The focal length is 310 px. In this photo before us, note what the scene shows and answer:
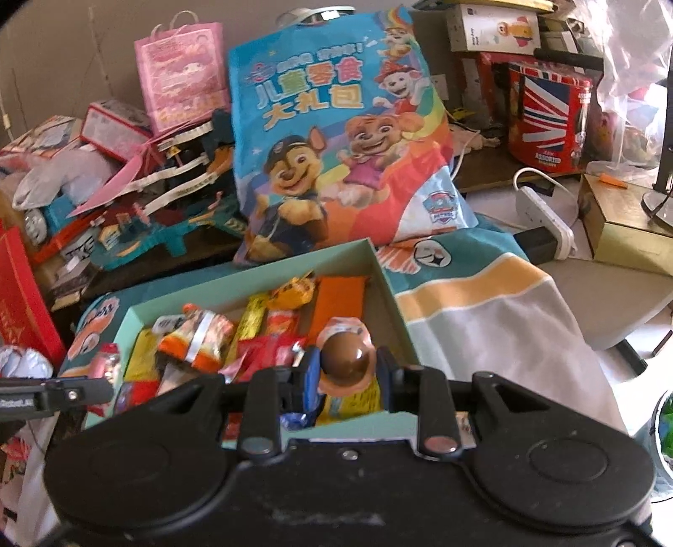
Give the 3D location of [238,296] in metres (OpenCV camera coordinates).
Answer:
(-0.155, 0.028, 0.424)

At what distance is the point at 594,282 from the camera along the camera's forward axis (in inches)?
14.80

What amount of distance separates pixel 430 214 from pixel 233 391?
0.40m

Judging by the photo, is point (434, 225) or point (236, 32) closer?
point (434, 225)

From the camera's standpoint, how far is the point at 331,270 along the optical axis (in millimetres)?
421

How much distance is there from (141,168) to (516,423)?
84.5cm

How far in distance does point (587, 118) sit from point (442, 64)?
1.598 feet

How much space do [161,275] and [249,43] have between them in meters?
0.54

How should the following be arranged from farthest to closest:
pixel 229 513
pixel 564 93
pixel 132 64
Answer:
1. pixel 132 64
2. pixel 564 93
3. pixel 229 513

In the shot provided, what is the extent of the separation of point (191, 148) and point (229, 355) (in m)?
0.57

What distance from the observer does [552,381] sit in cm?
25.2

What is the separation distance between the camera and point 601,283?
0.37m

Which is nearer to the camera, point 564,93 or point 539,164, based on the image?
point 564,93

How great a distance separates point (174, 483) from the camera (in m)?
0.04

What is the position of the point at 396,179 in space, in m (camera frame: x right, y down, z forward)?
(0.069, -0.142, 0.432)

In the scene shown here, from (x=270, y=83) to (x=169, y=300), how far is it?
0.46 m

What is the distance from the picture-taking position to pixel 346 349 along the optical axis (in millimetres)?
133

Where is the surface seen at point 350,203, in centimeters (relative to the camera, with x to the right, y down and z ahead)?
(0.3, -10.5, 43.8)

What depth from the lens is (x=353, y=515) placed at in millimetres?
39

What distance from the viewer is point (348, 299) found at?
37.2 cm

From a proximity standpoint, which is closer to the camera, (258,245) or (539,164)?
(258,245)

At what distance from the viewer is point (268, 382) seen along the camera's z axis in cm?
8.3

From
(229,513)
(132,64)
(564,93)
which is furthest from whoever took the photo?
(132,64)
